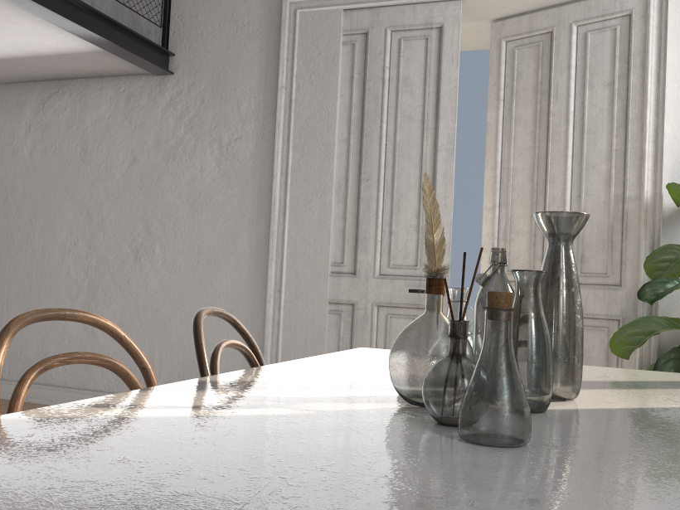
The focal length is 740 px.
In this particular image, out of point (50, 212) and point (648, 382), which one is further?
point (50, 212)

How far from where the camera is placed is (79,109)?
5.54 metres

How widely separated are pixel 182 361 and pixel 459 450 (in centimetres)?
435

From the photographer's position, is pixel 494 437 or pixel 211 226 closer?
pixel 494 437

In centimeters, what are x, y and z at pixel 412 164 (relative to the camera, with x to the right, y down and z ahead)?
(46, -57, 467)

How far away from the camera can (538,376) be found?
1303 mm

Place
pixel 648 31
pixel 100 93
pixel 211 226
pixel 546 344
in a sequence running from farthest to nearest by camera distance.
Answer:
pixel 100 93 → pixel 211 226 → pixel 648 31 → pixel 546 344

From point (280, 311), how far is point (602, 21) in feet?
8.78

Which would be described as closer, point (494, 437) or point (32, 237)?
point (494, 437)

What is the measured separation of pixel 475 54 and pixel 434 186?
40.3 metres

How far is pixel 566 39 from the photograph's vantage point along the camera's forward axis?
4.55 metres

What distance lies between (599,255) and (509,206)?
679 millimetres

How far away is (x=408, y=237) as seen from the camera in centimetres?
465

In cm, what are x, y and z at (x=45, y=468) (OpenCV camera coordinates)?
(-31, 22, 77)

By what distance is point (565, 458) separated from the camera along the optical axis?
3.14 feet

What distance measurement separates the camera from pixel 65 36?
4.56 meters

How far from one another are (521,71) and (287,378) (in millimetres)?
3714

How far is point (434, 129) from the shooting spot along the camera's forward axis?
4639mm

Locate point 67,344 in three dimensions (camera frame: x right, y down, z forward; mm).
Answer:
(-2032, 668, 5455)

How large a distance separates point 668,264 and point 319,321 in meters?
2.10

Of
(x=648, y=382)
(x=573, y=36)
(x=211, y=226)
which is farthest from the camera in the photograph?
(x=211, y=226)

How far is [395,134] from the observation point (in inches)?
185

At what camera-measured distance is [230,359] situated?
499cm
